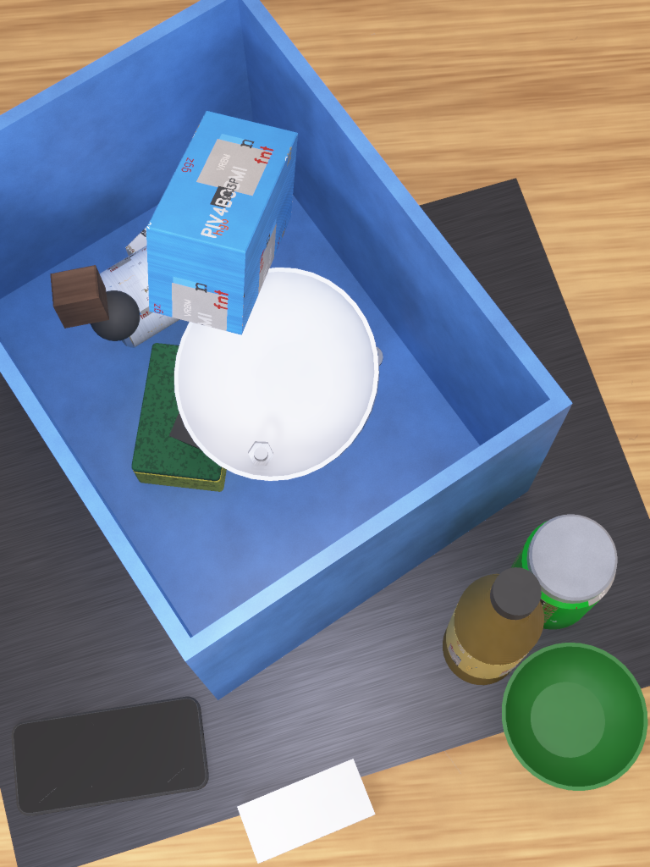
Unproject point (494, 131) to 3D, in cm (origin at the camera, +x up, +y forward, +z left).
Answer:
(26.9, 117.2, -15.1)

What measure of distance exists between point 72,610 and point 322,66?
53.5 centimetres

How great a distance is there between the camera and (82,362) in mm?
1108

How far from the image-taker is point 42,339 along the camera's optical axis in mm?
1115

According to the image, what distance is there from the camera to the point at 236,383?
990 mm

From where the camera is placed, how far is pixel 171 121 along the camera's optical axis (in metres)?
1.05

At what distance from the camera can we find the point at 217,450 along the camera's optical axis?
0.96 m

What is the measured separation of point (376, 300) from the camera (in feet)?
3.63

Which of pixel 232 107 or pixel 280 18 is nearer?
pixel 232 107

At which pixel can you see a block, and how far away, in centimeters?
[79,296], 98.0 centimeters

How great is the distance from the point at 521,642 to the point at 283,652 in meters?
0.22

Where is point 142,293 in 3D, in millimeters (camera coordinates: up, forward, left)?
(113, 1057, 147)

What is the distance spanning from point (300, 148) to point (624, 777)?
549 mm

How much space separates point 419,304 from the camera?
1003 mm

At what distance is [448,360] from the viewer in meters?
1.02

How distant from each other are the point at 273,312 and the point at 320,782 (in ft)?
1.16

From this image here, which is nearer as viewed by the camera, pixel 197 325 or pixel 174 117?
pixel 197 325

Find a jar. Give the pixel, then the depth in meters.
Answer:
(569, 566), 0.933 meters

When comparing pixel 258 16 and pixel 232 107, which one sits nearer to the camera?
pixel 258 16
